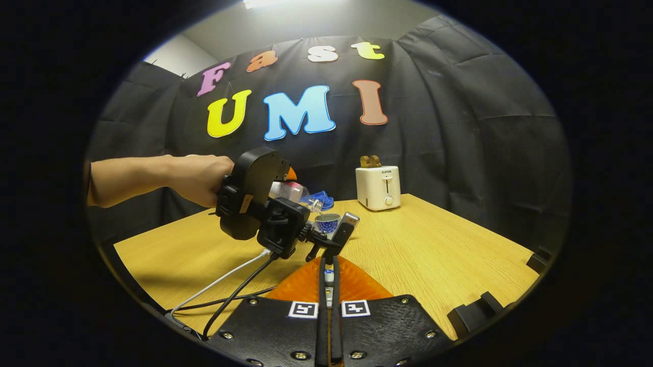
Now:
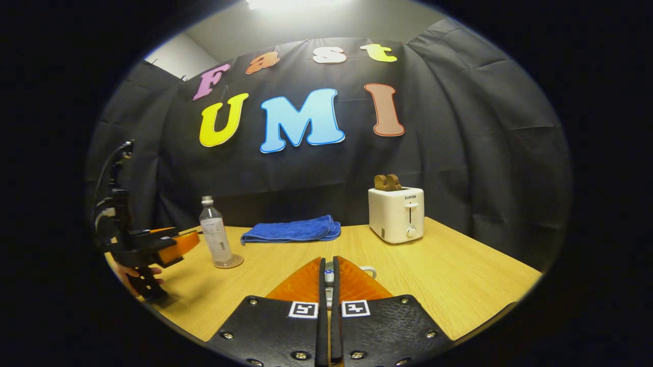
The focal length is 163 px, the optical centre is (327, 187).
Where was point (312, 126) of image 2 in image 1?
[308, 117]
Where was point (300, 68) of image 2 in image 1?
[297, 66]
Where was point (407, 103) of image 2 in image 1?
[391, 96]
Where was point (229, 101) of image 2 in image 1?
[234, 96]
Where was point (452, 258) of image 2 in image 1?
[422, 219]
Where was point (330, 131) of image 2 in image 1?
[323, 121]
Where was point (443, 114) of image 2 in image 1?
[423, 106]
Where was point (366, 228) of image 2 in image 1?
[355, 201]
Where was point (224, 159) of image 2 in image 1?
[231, 147]
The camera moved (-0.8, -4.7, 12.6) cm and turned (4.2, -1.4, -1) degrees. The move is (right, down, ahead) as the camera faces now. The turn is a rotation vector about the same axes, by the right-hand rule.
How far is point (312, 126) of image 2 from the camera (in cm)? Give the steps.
Same point in image 1: (308, 117)
Lens distortion: too large to triangulate
Depth by eye ≈ 62.9 cm
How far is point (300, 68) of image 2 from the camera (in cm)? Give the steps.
Same point in image 1: (297, 66)
Lens distortion: too large to triangulate
Depth by eye ≈ 63.7 cm
